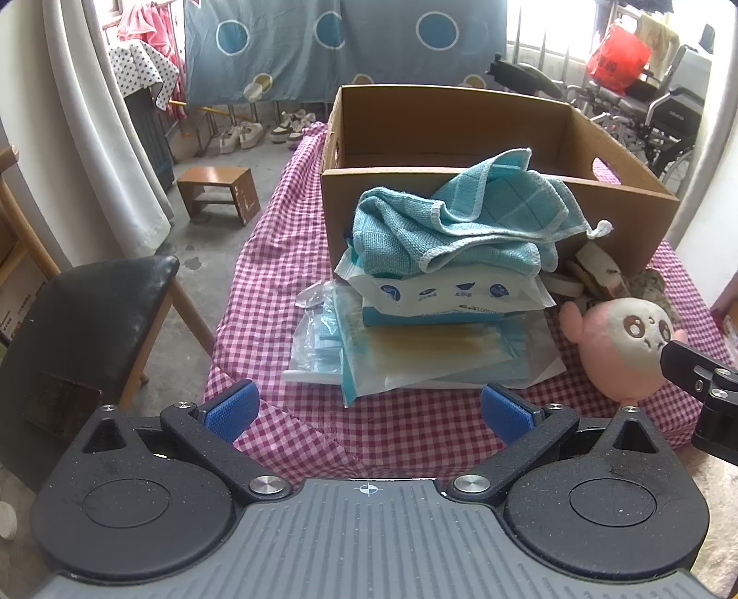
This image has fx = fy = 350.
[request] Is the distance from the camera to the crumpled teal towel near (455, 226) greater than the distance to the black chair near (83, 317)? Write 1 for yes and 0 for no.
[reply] 0
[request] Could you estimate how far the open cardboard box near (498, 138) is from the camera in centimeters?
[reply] 45 centimeters.
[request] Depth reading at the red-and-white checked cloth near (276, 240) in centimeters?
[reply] 35 centimeters.
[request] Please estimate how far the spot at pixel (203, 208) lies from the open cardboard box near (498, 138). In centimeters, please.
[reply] 113 centimeters.
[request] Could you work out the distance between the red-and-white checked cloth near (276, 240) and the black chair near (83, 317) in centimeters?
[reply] 32 centimeters.
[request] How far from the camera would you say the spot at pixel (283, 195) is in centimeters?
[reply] 38 centimeters.
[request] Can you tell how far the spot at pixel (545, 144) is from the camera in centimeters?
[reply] 45 centimeters.
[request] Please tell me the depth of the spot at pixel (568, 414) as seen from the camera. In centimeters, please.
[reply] 8 centimeters.
